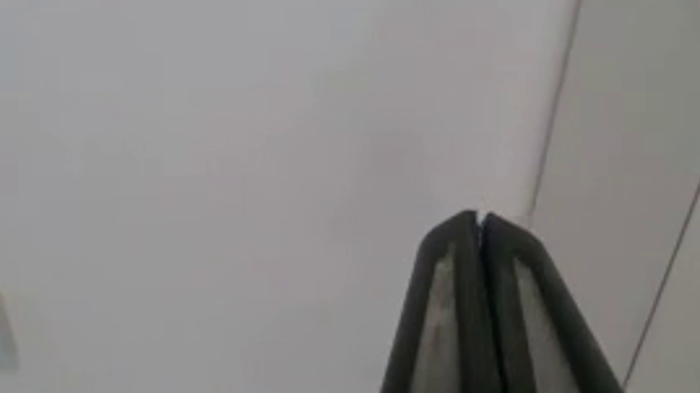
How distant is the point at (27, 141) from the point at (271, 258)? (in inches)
It's about 8.3 in.

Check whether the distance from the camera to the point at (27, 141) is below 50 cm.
No.

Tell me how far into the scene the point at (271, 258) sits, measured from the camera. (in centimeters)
Maybe 74.1 cm.

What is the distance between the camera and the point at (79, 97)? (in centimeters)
Roughly 65.5 cm.

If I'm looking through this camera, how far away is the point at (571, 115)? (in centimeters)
That's 59.9 cm.

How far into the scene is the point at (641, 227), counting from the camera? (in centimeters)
Roughly 45.8 cm from the viewpoint.

